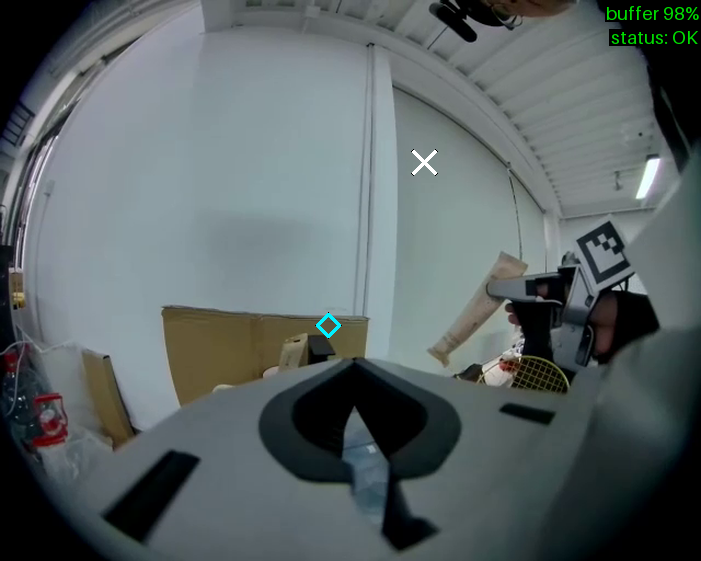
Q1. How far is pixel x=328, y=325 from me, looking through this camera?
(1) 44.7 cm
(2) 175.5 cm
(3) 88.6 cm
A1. 1

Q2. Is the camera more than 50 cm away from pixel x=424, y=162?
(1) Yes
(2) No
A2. 1

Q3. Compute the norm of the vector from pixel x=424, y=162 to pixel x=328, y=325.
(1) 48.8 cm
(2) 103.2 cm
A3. 2

